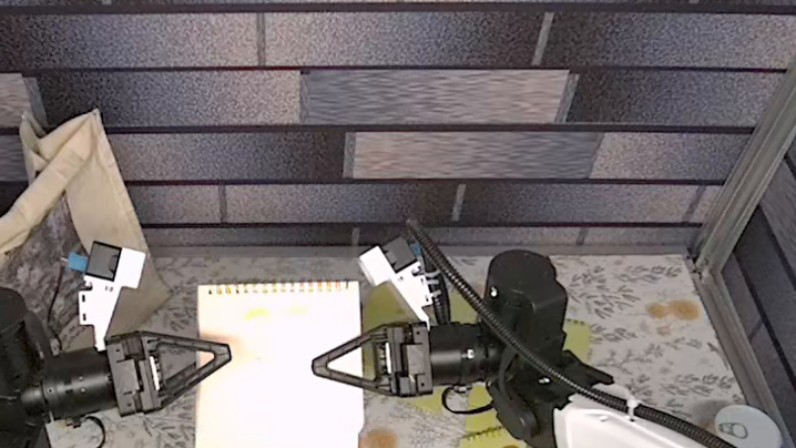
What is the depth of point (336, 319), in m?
0.735
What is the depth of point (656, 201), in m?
1.215
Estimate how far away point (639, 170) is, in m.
1.168
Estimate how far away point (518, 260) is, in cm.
69.5
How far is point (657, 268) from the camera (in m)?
1.221
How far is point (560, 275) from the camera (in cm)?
121.0
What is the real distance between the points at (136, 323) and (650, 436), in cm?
74.6
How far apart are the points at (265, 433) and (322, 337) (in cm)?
10.2
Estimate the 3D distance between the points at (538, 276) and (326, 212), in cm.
58.5
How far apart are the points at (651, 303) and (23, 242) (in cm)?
88.2
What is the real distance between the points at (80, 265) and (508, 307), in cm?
36.6
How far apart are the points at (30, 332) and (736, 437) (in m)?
0.826
